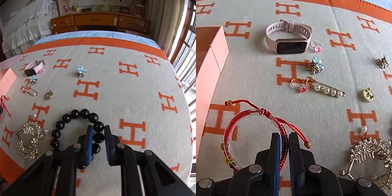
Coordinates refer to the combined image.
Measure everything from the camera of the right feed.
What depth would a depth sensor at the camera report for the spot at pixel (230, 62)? About 7.9 inches.
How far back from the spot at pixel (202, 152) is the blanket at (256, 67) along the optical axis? About 2.2 inches.
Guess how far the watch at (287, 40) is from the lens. About 7.9 inches.
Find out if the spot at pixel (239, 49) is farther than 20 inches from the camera No.
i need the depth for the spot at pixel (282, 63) About 8.3 inches.
